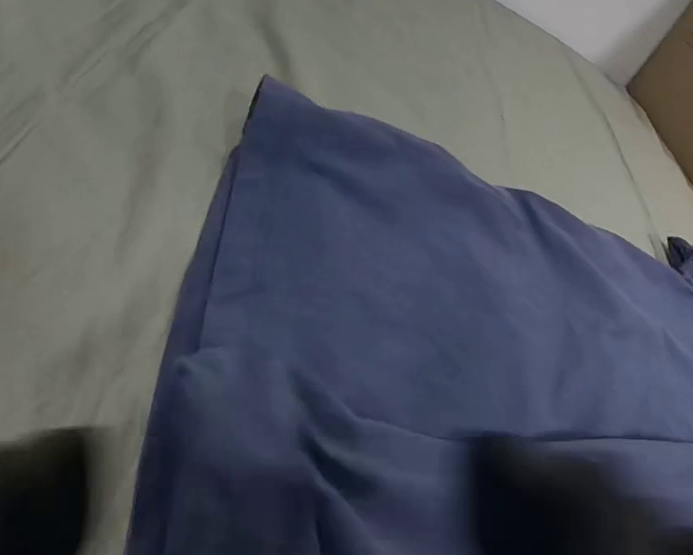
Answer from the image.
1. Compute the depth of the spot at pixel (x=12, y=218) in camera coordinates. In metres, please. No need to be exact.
Close to 0.14m.
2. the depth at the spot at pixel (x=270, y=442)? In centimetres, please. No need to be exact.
Its depth is about 13cm.
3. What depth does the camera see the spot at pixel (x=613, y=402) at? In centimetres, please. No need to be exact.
It's about 22cm away.
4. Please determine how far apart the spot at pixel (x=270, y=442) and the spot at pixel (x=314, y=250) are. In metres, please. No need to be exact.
Best guess: 0.09m.
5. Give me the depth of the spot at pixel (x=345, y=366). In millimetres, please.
Close to 167mm.
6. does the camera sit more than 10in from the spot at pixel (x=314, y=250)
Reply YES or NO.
NO.
